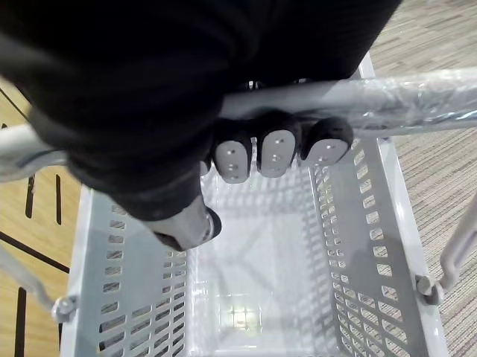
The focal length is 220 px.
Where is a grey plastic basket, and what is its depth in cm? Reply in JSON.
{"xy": [314, 263], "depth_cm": 31.0}
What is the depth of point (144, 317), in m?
0.21
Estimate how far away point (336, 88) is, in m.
0.08
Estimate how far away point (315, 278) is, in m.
0.31
